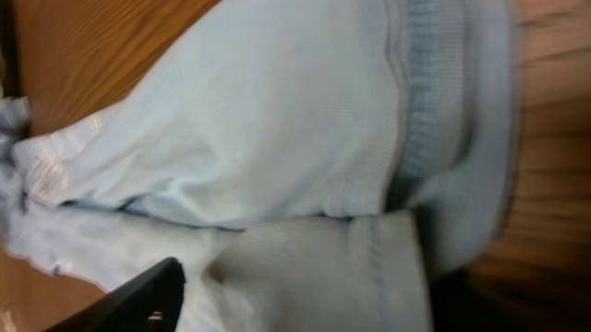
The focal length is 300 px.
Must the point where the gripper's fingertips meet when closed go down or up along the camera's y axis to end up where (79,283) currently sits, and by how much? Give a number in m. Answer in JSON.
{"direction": "down", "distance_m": 0.096}

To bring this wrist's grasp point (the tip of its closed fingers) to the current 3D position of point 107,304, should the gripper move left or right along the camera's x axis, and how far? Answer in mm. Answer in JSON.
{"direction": "left", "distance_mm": 39}

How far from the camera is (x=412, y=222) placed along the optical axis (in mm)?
95

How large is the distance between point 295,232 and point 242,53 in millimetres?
81

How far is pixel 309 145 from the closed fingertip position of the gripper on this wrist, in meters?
0.049

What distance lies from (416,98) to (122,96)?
8.12 inches

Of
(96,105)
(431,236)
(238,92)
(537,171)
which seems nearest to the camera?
(537,171)

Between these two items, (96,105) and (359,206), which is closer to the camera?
(359,206)

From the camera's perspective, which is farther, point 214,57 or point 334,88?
point 214,57

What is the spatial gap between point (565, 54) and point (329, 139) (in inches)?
2.69

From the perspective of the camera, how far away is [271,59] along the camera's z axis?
0.404ft

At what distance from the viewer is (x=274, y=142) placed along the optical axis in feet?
0.416

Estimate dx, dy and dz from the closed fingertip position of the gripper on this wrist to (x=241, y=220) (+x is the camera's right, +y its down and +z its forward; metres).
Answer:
(-0.025, -0.008, 0.050)

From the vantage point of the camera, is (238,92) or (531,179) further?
(238,92)

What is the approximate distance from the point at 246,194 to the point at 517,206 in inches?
4.04

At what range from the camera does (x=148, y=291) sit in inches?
2.87

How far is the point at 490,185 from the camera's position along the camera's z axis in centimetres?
8.6

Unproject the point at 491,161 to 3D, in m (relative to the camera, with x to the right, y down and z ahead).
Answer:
(0.057, -0.001, 0.085)

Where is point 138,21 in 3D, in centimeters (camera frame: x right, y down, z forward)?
(-10.0, -9.3, 19.2)

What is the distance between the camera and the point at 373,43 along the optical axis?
98 millimetres

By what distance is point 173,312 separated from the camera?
88 millimetres

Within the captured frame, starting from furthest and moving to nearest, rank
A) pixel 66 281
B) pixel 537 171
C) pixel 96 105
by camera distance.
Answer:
pixel 66 281 > pixel 96 105 > pixel 537 171

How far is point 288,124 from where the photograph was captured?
0.122 meters

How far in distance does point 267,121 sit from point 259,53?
0.095 ft

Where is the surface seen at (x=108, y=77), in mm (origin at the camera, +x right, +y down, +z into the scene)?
(-142, -67, 229)

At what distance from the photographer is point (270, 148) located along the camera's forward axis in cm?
12.9

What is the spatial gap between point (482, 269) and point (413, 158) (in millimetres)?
37
